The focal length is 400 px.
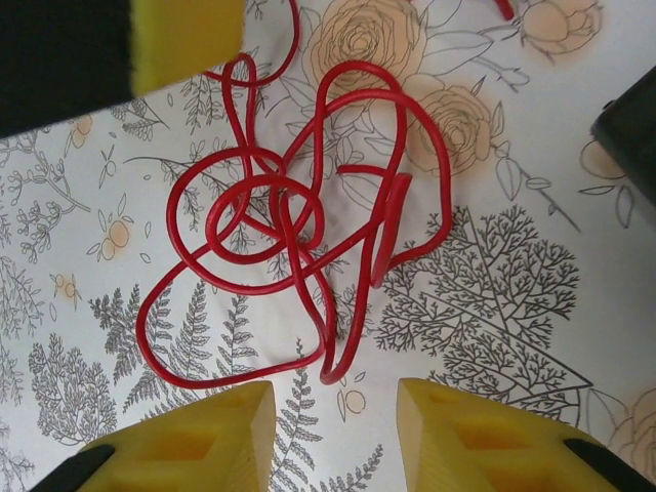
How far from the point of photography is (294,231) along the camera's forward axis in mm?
135

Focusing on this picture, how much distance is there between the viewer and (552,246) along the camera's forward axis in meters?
0.108

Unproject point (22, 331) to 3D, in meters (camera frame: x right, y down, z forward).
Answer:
(-0.162, 0.045, 0.207)

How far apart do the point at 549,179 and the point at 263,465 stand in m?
0.101

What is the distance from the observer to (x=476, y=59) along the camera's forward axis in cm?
11.6

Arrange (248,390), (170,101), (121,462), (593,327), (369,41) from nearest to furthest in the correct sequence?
1. (121,462)
2. (248,390)
3. (593,327)
4. (369,41)
5. (170,101)

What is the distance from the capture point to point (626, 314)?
101 mm

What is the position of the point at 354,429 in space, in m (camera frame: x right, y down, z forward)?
(0.008, 0.061, 0.132)

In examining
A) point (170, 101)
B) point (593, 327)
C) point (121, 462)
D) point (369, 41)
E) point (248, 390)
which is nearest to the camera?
point (121, 462)

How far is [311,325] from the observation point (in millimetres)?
138

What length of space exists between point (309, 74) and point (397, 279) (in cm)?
7.7

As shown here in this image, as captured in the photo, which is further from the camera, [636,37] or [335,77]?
[335,77]

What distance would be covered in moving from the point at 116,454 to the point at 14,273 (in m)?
0.200

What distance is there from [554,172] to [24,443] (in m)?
0.271

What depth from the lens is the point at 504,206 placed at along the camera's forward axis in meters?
0.113

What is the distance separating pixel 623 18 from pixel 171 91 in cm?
15.5

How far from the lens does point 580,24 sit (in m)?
0.105

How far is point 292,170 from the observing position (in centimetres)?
14.1

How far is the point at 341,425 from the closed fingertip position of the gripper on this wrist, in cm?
4.7

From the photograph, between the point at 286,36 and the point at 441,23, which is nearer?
the point at 441,23

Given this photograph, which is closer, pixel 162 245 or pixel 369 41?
pixel 369 41

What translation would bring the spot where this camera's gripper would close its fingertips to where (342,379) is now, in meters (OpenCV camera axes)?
(0.003, 0.009, 0.040)

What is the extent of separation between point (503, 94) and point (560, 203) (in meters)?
0.034

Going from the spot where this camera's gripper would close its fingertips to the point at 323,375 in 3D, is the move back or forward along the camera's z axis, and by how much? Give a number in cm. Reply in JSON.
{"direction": "forward", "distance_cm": 4.1}

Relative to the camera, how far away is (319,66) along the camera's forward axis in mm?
137

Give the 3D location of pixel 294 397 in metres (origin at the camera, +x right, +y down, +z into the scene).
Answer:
(-0.013, 0.053, 0.141)

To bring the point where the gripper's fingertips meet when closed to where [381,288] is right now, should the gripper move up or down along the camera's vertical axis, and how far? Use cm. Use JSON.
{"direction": "up", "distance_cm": 2.2}
